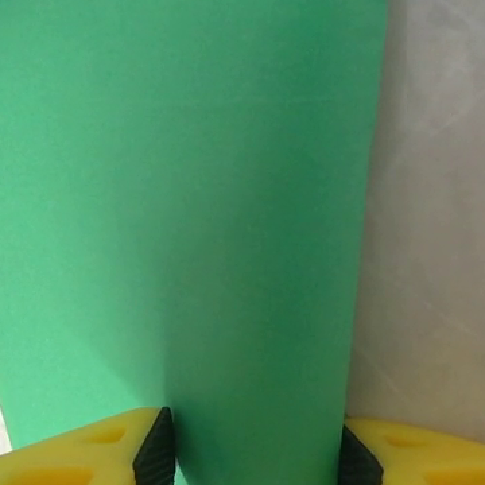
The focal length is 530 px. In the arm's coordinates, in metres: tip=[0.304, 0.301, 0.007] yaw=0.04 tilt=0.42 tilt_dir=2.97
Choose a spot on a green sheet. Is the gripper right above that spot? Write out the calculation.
Green sheet: at (143, 88)
Going straight down, the gripper lands at: (258, 434)
Gap right in the picture ≈ -0.017 m
Gap up in the picture ≈ 0.059 m
Picture right, in the arm's axes = (cos(yaw), sin(yaw)) = (cos(0.04), sin(0.04)) = (0.999, 0.040)
Picture up, in the arm's axes = (-sin(yaw), cos(yaw)) = (-0.040, 0.999)
Move = gap right · picture right + gap up · picture up = -0.017 · (0.999, 0.040) + 0.059 · (-0.040, 0.999) = (-0.019, 0.058) m
Goal = tip + move = (0.304, 0.301) + (-0.019, 0.058) = (0.285, 0.359) m
Length of the move = √((-0.019)² + 0.058²) = 0.061 m
Lined up (within 0.02 m)? 0.061 ≥ 0.02, so no
